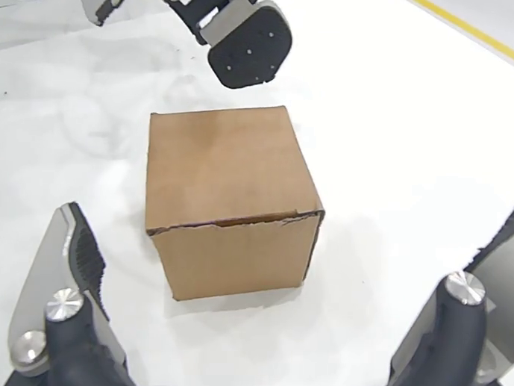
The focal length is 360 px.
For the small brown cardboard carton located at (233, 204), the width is 83 millimeters.
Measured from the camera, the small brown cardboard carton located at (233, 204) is 173 millimeters away.
